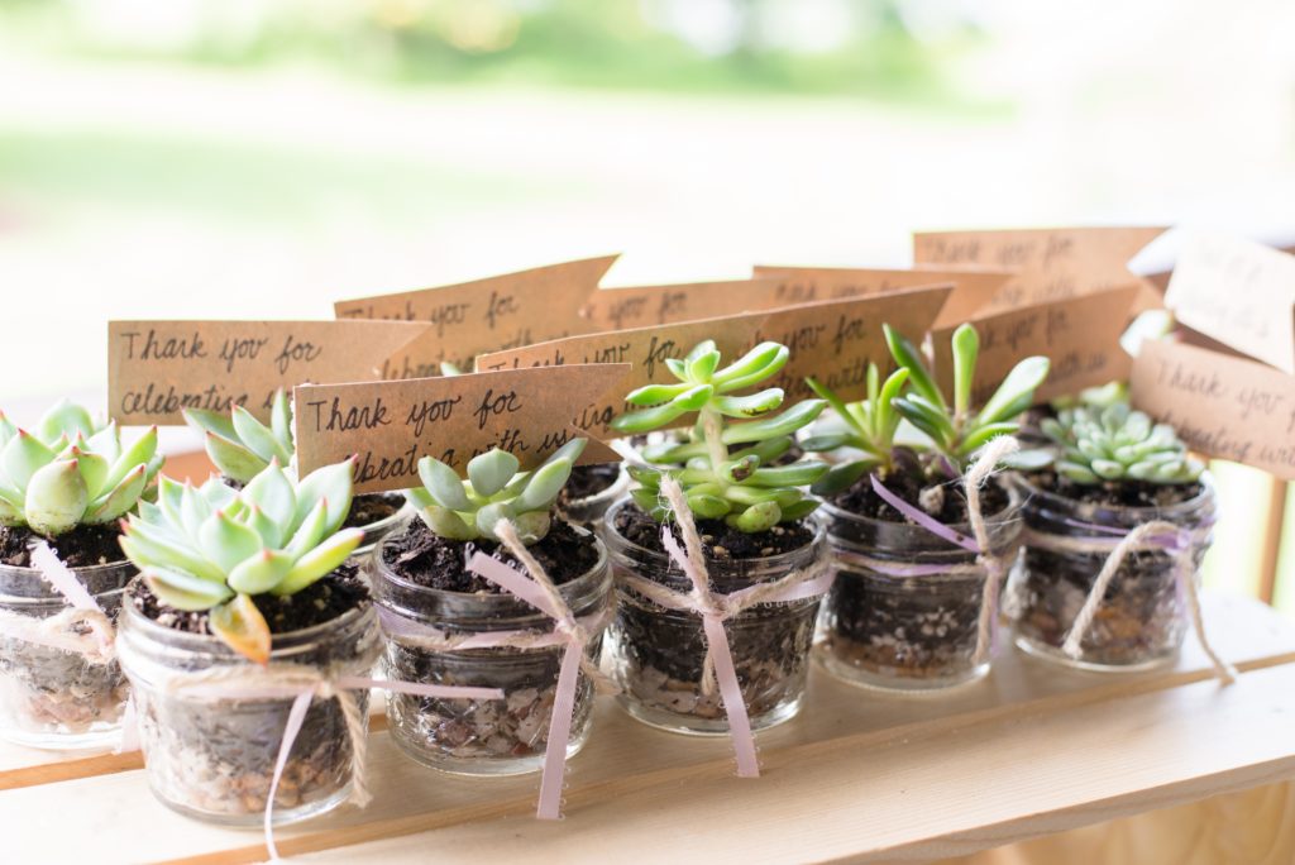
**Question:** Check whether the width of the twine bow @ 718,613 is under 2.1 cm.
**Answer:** no

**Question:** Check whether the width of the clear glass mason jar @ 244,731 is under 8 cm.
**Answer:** yes

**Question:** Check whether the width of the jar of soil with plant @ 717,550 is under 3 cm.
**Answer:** no

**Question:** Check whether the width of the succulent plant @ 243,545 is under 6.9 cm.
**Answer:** yes

